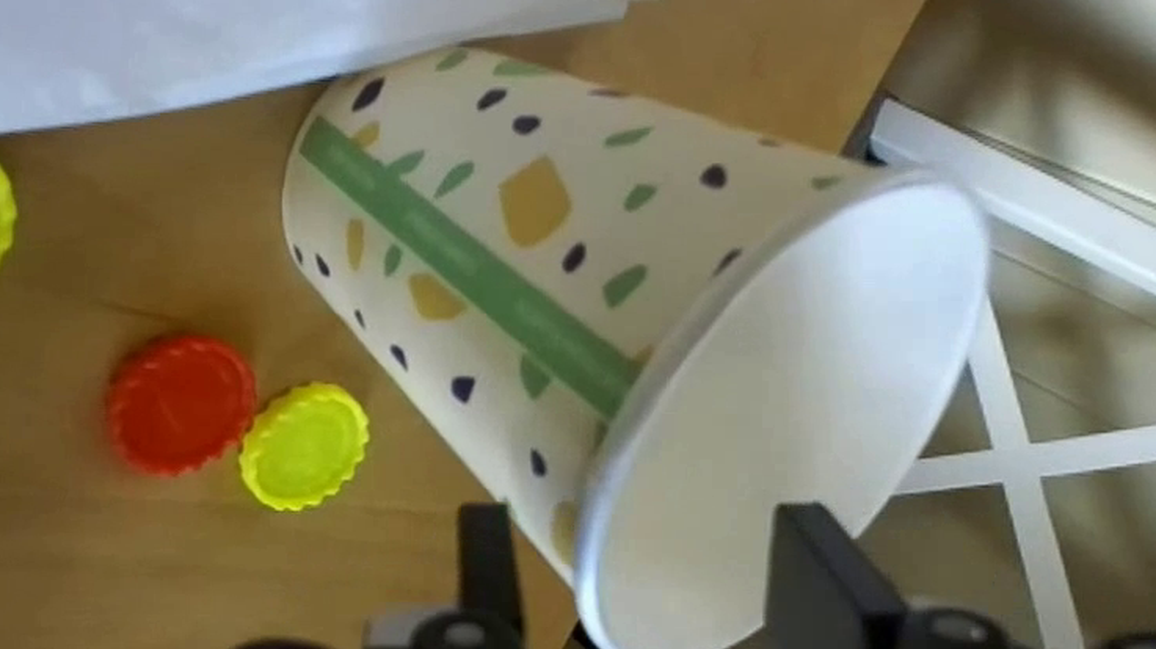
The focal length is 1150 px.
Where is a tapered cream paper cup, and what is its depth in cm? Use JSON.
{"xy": [662, 298], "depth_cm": 15.2}
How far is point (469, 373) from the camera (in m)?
0.179
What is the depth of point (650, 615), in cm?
19.0
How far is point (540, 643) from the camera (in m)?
0.391
